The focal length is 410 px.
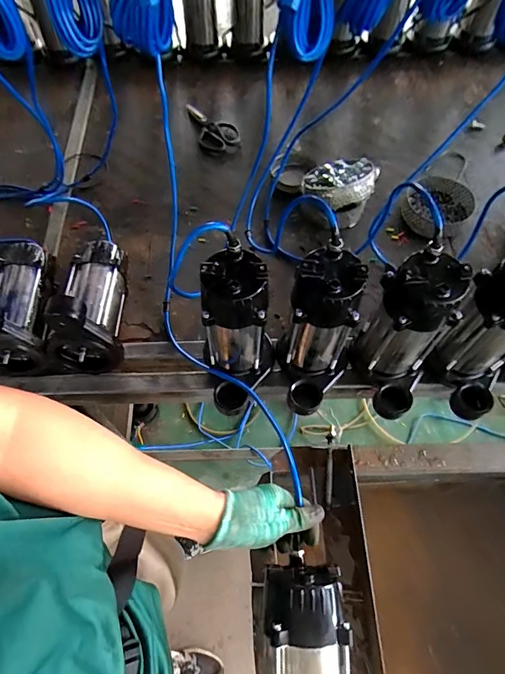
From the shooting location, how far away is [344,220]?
2.925 feet

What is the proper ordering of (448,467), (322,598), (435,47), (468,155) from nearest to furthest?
1. (322,598)
2. (448,467)
3. (468,155)
4. (435,47)

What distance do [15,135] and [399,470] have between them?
3.876 feet

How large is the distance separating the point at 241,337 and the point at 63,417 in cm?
28.3

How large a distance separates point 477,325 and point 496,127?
0.797m

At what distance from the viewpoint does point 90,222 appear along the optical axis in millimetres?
893

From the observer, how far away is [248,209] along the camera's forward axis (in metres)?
0.852

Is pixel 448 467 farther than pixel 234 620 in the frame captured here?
No

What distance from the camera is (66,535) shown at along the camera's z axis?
368 mm

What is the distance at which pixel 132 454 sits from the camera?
1.315ft

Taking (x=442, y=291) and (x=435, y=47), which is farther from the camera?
(x=435, y=47)

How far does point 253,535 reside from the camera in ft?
1.375

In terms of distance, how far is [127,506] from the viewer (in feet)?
1.279

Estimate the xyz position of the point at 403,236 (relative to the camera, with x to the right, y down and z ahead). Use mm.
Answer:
(317, -206, 906)

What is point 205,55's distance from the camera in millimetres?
1272

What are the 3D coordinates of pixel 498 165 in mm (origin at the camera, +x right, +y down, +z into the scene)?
(570, -391, 1024)

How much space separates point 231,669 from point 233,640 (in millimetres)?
73

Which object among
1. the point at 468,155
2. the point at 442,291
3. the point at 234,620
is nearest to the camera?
the point at 442,291

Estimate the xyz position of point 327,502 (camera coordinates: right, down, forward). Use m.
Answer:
(0.111, 0.249, 0.589)

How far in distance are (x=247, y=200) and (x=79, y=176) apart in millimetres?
411

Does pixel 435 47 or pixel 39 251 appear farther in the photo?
pixel 435 47

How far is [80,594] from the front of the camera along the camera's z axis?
33.7cm

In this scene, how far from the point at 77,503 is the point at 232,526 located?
160mm
